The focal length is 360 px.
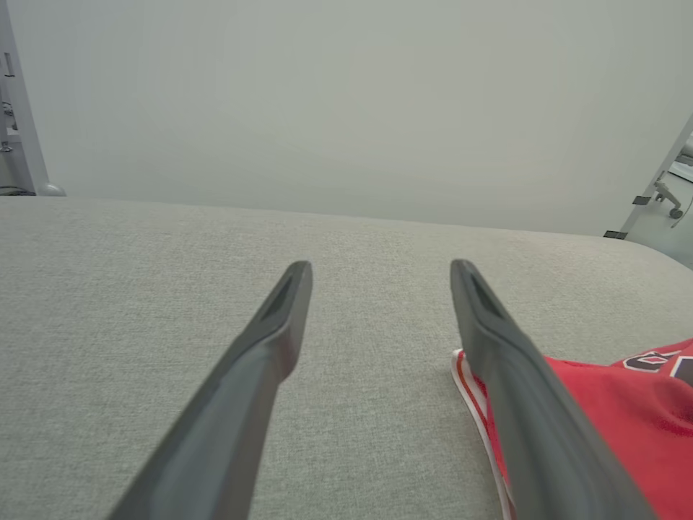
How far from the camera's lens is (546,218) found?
75.3 centimetres

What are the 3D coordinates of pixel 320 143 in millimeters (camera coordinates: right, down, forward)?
(-45, -210, 630)

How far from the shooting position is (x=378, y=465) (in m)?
0.20

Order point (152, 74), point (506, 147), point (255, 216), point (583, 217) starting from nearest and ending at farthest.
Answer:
point (255, 216), point (152, 74), point (506, 147), point (583, 217)

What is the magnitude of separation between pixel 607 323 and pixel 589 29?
0.51 meters

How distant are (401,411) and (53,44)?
0.70m

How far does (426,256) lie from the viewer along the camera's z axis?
39.5 cm

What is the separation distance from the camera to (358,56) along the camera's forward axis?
54.9cm

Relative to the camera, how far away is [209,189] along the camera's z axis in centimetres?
66.9

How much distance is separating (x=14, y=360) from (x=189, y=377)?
0.11 metres

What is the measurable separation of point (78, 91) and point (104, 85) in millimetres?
44

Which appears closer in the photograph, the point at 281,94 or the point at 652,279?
the point at 652,279

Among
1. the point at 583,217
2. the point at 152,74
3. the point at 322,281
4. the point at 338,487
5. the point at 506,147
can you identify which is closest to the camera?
the point at 338,487

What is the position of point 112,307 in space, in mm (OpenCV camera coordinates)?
(-170, 34, 266)

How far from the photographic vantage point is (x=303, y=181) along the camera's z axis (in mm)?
670

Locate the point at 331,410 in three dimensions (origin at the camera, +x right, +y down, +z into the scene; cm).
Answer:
(-0.9, 9.3, 22.3)

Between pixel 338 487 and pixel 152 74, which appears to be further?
pixel 152 74

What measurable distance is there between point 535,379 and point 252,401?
55 mm

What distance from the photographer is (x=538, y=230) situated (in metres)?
0.77

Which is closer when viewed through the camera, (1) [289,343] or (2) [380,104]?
(1) [289,343]

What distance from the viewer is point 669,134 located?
65.2cm

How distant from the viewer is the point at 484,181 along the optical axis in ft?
2.27

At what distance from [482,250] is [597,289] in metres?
0.14
